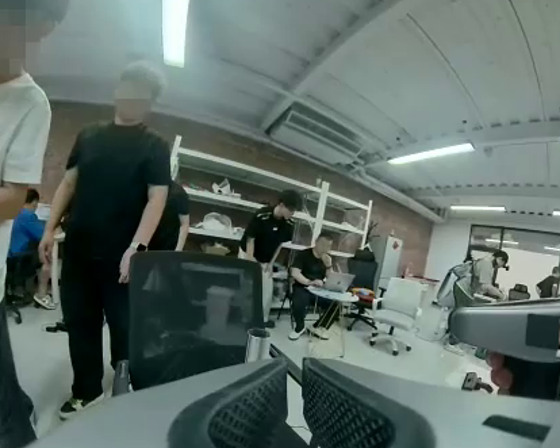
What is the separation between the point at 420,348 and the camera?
7.512 feet

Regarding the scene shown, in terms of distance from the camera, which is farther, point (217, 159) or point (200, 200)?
point (200, 200)

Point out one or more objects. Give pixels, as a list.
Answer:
- wand (259,348)

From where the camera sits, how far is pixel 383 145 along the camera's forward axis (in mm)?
3437

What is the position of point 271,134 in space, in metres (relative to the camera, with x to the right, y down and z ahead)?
(-0.160, -1.525, 3.466)

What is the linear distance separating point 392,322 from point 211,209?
3.041 metres

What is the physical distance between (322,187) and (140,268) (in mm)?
2896

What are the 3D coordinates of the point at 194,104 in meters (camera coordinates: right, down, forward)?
(-1.350, -1.899, 3.019)

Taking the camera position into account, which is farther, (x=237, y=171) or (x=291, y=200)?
(x=237, y=171)

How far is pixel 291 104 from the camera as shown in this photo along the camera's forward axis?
2824mm

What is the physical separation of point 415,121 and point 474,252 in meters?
5.480

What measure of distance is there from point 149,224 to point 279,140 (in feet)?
9.865

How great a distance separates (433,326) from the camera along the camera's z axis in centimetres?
331.3

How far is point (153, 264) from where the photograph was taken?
2.136 feet

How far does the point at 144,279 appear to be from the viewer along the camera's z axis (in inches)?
24.09

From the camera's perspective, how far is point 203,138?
3145 mm

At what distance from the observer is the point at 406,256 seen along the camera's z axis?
17.731 ft
